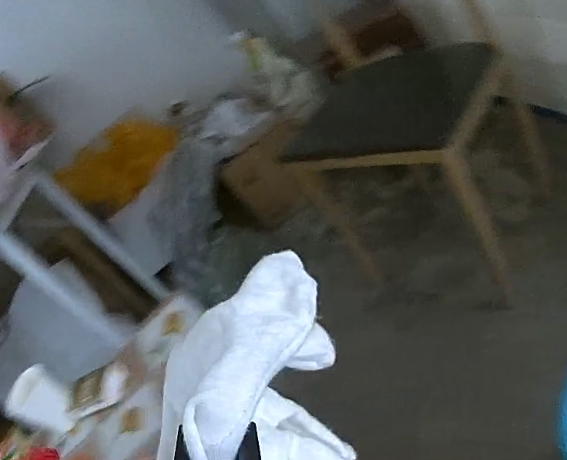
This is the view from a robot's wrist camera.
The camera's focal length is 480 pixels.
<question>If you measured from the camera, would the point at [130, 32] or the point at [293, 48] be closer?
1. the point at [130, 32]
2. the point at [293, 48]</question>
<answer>2.</answer>
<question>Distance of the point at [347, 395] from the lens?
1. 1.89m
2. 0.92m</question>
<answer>2.</answer>
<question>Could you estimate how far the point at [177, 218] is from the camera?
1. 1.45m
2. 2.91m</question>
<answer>1.</answer>
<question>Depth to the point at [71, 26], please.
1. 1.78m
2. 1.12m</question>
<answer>1.</answer>
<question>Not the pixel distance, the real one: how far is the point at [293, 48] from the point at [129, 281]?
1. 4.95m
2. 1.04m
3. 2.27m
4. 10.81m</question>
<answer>2.</answer>
